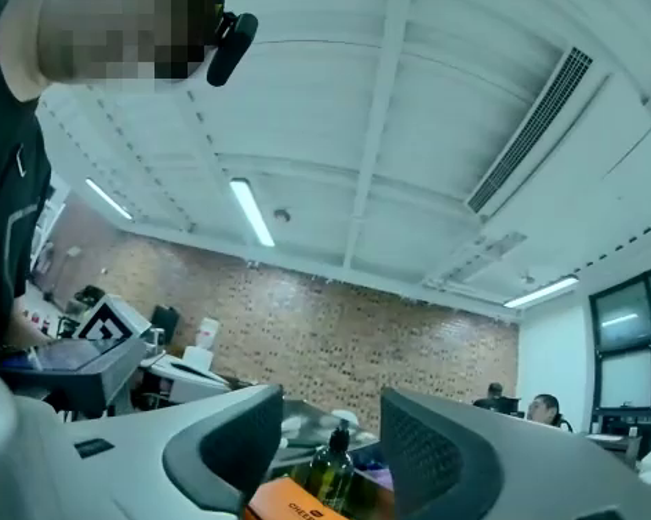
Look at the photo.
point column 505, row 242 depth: 267 centimetres
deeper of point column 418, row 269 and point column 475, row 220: point column 418, row 269
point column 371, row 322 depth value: 422 centimetres
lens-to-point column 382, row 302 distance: 442 centimetres
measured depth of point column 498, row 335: 401 centimetres
